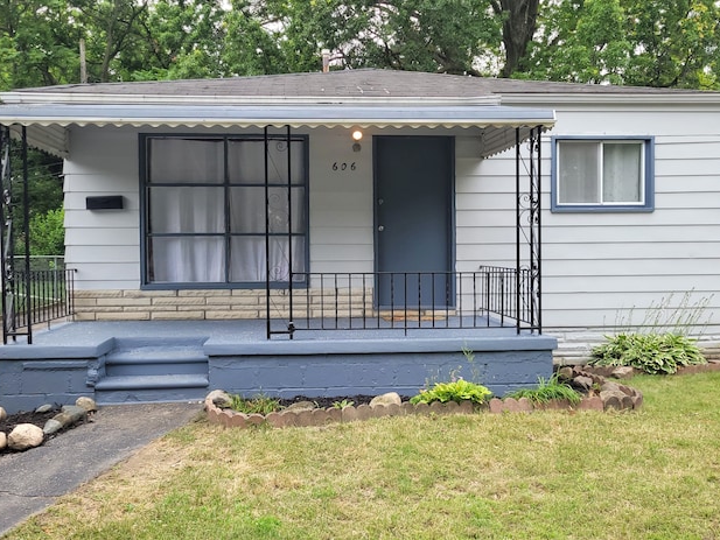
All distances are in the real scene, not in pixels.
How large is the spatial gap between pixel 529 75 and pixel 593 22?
2.33 metres

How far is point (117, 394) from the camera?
5.03 meters

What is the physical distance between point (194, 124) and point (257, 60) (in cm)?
1304

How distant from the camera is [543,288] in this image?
662 centimetres

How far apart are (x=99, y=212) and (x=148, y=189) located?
0.59 metres

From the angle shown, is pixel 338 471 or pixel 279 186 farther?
pixel 279 186

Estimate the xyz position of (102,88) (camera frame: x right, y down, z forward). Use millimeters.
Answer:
(-2884, -2036, 6320)

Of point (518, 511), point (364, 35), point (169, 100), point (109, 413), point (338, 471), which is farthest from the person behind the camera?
point (364, 35)

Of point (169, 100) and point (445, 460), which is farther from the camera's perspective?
point (169, 100)

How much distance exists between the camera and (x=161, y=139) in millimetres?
6391

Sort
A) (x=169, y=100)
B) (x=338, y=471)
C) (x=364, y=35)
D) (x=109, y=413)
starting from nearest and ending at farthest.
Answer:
(x=338, y=471) < (x=109, y=413) < (x=169, y=100) < (x=364, y=35)

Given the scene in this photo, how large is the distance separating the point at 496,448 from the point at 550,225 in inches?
140

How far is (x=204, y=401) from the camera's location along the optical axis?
4.92 metres

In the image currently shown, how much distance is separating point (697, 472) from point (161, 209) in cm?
563

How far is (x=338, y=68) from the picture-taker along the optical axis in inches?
652

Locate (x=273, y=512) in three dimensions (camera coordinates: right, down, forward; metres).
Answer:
(-0.46, 1.29, 2.99)

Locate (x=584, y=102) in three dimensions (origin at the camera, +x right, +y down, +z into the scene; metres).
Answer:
(2.60, -1.95, 6.52)

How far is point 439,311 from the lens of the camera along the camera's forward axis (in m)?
6.57

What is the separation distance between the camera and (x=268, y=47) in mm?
16655

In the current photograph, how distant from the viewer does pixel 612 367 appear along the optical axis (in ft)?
20.4

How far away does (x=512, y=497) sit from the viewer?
10.3 ft

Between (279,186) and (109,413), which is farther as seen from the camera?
(279,186)

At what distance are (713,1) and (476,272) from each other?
13006 mm
